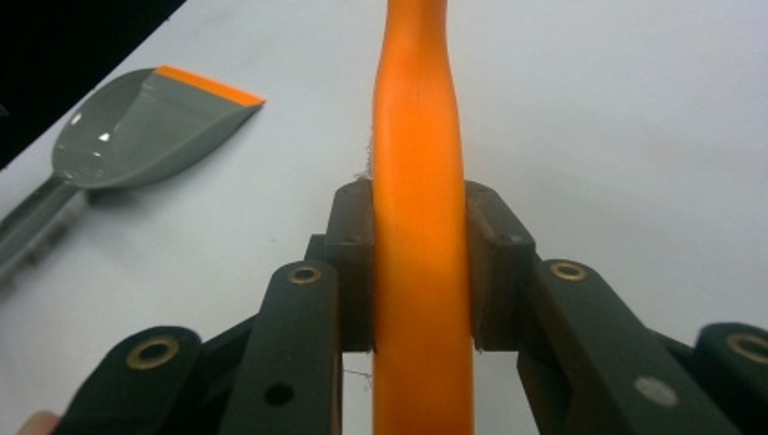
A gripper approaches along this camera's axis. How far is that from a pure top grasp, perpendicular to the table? 35 degrees
